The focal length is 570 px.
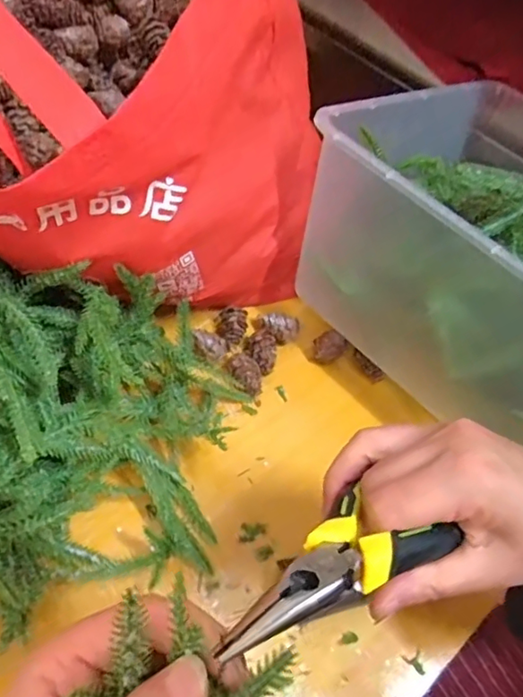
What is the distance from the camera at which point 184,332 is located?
43.4 centimetres

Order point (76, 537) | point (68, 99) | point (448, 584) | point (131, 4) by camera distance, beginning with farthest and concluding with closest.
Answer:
point (131, 4) > point (76, 537) > point (68, 99) > point (448, 584)

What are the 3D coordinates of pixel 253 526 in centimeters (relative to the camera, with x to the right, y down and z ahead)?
(-0.5, 12.4, 39.5)

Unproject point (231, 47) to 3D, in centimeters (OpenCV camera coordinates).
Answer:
(-1.7, -17.3, 32.9)

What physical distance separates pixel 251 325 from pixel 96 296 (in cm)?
15.7

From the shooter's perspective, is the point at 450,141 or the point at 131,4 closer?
the point at 131,4

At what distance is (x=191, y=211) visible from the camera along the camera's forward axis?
350 millimetres

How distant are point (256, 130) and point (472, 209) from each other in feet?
0.567

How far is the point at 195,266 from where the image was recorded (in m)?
0.392

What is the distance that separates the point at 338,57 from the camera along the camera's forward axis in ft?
2.163

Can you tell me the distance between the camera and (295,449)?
42.7 centimetres

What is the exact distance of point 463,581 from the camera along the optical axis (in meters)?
0.229

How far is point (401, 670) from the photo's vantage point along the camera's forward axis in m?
0.355

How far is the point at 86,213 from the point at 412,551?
0.794ft

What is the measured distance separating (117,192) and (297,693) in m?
0.318

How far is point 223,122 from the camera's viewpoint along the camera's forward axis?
0.348 meters

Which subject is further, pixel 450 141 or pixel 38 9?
pixel 450 141

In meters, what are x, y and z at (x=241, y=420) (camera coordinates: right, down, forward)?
(-0.015, 0.055, 0.437)

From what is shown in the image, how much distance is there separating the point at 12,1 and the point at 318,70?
382 mm

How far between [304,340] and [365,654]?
24.0 cm

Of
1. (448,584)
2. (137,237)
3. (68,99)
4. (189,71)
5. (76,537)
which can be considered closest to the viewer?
(448,584)

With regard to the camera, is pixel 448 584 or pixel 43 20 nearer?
pixel 448 584

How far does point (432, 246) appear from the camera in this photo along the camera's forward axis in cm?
36.0
